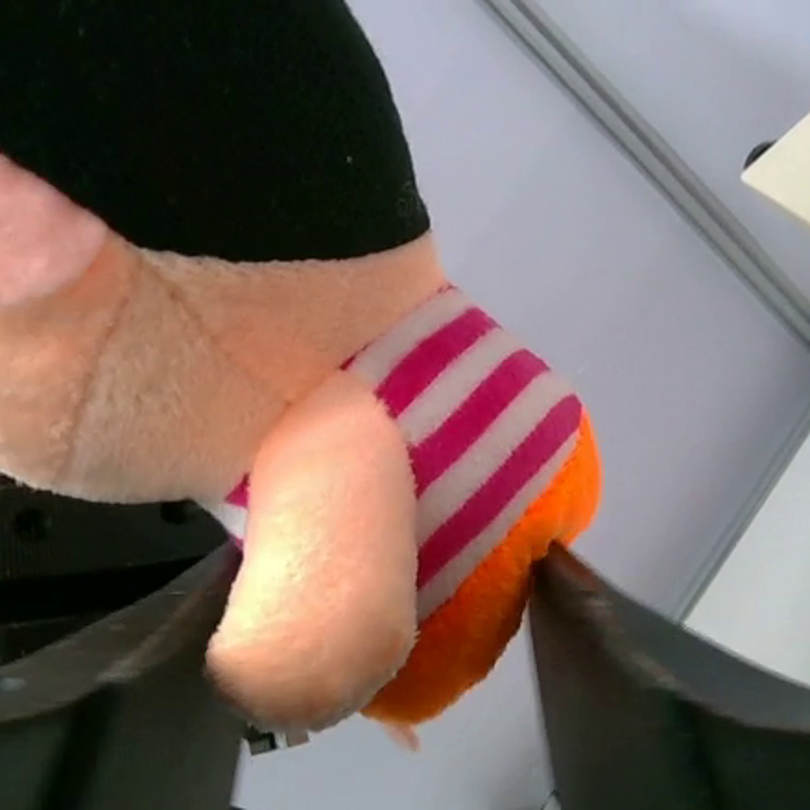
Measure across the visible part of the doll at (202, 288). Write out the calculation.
Physical span ≈ 7.7 cm
Opposite edges: (23, 480), (388, 91)
Span in pixels = √((388 - 23)² + (480 - 91)²) = 533 px
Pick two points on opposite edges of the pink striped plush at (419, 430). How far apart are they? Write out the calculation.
Physical span ≈ 3.8 cm
Opposite edges: (348, 363), (516, 521)
Span in pixels = √((516 - 348)² + (521 - 363)²) = 231 px
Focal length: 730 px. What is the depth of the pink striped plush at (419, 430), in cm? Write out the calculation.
Distance = focal length · physical span / span in pixels = 730 · 3.8 / 231 = 12.0 cm
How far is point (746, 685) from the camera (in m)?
0.075
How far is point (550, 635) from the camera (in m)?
0.122
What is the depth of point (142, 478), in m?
0.107
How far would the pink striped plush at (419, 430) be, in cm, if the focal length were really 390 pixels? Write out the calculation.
Distance = focal length · physical span / span in pixels = 390 · 3.8 / 231 = 6.4 cm
